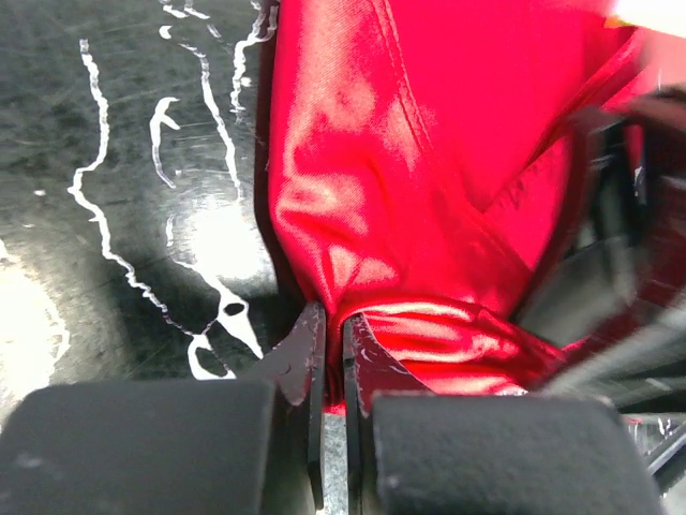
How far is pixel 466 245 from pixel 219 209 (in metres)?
0.105

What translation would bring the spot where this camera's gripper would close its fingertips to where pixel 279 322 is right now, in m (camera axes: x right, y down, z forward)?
(-0.022, 0.003, 0.005)

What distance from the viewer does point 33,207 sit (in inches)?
4.55

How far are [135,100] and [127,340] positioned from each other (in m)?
0.074

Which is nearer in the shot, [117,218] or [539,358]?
[117,218]

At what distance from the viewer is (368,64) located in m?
0.156

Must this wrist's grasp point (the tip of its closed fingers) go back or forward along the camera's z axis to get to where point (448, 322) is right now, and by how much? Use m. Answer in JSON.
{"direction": "forward", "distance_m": 0.026}

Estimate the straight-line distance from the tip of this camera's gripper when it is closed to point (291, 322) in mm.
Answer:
20

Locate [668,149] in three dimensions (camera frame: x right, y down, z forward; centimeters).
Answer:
(9.9, -3.4, 12.6)

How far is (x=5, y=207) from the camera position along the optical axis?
11.3 cm

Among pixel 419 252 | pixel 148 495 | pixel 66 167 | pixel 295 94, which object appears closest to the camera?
pixel 148 495

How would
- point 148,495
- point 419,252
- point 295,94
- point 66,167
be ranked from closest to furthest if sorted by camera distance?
point 148,495 < point 66,167 < point 295,94 < point 419,252

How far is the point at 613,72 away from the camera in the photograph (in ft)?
0.693

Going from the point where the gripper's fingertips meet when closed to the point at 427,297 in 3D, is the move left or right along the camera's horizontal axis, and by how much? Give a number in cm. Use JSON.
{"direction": "right", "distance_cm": 3.6}

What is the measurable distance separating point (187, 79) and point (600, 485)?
142 millimetres

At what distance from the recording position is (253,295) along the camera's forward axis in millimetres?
148

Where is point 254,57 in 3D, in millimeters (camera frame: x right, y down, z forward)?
(-30, -69, 140)

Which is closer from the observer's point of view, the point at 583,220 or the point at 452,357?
the point at 583,220

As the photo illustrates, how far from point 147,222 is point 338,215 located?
0.063m

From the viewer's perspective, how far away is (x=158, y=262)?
0.132 m

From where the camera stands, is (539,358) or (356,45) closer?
(356,45)

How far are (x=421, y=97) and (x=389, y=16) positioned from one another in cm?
3.2

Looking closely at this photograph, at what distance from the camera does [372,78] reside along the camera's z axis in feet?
0.517

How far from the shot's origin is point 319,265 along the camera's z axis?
14.6 cm

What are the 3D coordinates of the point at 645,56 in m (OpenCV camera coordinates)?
(0.156, -0.106, 0.214)

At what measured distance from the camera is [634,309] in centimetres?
13.0

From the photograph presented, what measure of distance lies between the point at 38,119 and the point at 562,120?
21.3 cm
